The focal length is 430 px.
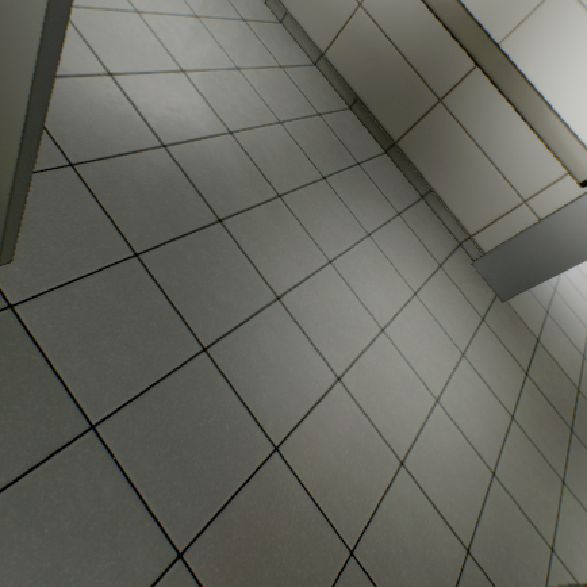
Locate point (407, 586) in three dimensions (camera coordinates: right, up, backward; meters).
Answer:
(0.48, -1.20, -1.91)

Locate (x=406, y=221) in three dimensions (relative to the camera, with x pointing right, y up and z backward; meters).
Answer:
(0.87, 0.57, -3.26)

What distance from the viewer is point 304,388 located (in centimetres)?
206

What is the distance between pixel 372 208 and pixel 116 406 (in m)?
2.16

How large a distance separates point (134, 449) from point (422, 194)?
2.93 metres

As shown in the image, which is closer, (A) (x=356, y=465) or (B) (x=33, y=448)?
(B) (x=33, y=448)

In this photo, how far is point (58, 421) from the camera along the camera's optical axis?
148 cm

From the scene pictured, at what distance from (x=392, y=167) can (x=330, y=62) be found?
3.47 feet

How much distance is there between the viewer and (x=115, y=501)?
147cm

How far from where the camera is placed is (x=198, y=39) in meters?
2.84

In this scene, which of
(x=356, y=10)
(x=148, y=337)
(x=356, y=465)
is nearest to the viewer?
(x=148, y=337)

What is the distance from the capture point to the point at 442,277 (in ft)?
10.4

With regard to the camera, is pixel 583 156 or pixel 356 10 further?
pixel 356 10

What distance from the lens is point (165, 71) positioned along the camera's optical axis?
2.51m

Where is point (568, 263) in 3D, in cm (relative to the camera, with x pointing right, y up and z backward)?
(201, 23, -307)

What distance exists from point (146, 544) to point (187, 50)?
270 centimetres

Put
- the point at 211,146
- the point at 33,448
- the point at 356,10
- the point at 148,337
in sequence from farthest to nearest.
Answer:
the point at 356,10, the point at 211,146, the point at 148,337, the point at 33,448

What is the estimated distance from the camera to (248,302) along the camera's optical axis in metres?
2.10

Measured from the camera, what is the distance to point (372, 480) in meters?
2.04

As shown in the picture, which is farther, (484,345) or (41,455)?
(484,345)

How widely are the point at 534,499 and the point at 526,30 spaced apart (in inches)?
116

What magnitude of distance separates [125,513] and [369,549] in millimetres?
1008

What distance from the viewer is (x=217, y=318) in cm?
196
